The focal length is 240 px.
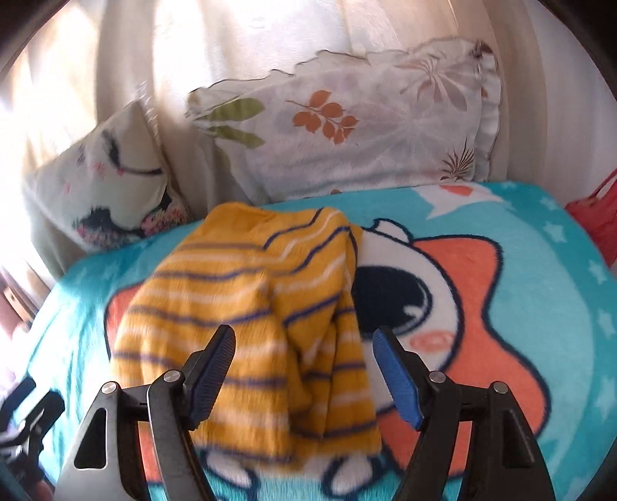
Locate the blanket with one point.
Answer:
(540,308)

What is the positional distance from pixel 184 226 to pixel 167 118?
0.668 ft

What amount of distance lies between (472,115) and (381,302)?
329 mm

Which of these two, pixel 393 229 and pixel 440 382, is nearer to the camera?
pixel 440 382

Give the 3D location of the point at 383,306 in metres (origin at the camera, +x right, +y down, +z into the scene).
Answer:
(0.071, 0.037, 0.203)

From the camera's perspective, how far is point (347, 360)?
0.474 feet

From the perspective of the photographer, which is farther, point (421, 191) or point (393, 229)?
point (421, 191)

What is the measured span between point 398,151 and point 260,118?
20.2 cm

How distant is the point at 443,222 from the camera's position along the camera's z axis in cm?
26.7

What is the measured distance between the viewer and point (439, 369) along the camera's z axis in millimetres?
147

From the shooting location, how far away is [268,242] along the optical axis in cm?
20.4

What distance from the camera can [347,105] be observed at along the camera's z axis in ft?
0.828

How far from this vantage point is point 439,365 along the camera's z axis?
150 mm

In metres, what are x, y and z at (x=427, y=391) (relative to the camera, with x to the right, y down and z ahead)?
(0.041, 0.042, 0.064)

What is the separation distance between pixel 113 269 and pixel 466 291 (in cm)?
55.0

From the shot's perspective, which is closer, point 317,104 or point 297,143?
point 317,104

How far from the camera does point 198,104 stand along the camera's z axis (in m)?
0.255

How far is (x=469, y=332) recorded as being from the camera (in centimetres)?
16.2
